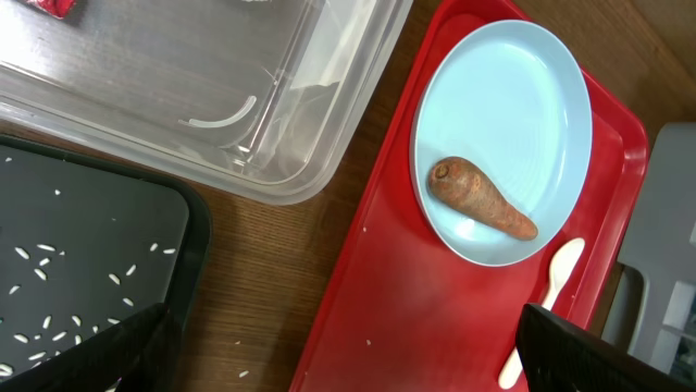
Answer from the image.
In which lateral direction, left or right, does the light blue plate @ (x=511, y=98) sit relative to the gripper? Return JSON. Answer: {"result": "right"}
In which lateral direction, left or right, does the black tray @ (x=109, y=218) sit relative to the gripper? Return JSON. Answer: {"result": "left"}
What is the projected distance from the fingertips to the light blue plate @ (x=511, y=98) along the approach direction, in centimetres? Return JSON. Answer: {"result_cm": 22.1}
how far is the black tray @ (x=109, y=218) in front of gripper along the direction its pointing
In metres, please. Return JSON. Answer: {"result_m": 0.089}
